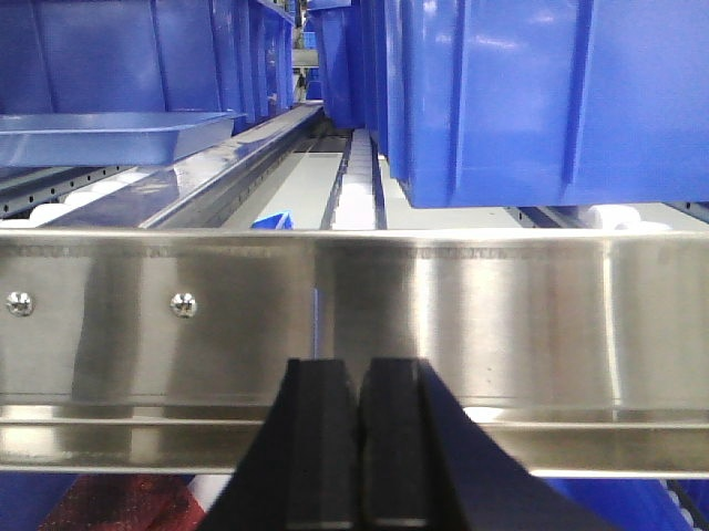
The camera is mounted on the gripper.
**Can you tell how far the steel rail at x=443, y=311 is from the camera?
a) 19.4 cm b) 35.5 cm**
a

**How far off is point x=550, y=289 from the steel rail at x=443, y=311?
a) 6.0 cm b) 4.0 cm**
b

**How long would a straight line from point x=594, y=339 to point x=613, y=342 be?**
0.6 cm

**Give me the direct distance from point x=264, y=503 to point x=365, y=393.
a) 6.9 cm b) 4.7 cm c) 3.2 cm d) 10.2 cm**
c

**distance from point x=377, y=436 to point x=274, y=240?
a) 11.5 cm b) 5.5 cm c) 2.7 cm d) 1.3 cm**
a

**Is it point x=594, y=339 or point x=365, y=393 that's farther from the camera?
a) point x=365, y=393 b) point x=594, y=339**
b

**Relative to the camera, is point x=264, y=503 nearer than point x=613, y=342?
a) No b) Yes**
b

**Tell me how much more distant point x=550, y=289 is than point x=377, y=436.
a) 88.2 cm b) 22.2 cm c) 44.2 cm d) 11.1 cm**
d

